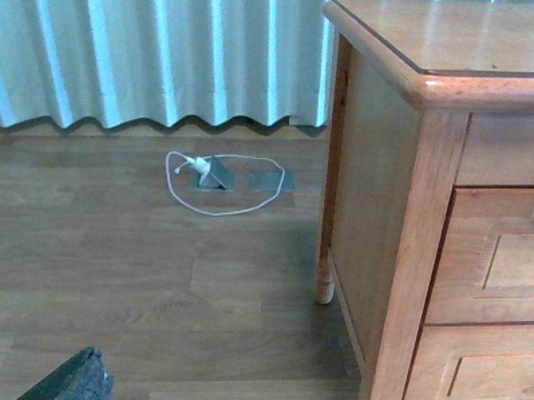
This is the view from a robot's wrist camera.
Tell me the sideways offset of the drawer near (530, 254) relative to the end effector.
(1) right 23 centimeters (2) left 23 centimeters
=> (1)
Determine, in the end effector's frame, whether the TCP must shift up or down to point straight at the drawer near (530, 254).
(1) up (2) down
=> (2)
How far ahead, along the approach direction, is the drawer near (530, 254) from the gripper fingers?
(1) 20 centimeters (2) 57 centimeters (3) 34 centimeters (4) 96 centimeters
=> (3)
